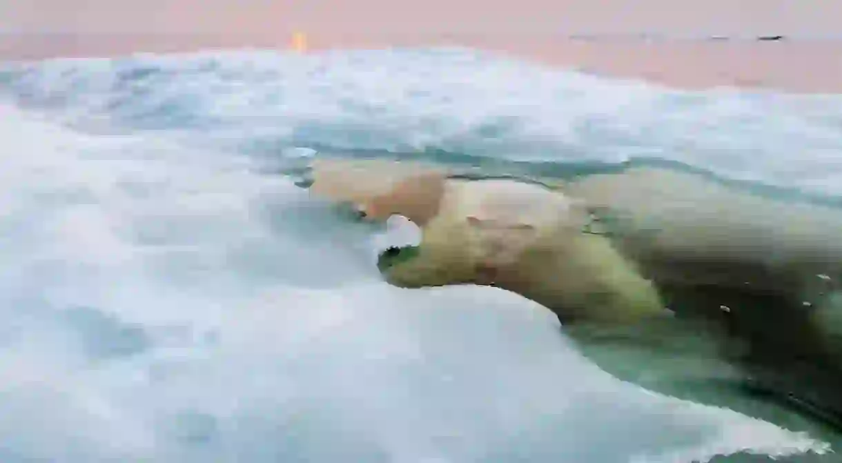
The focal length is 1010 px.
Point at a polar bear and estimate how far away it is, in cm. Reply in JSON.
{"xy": [497, 241], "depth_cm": 256.2}
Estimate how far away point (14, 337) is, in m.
2.061
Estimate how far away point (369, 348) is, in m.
2.042
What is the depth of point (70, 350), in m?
2.034
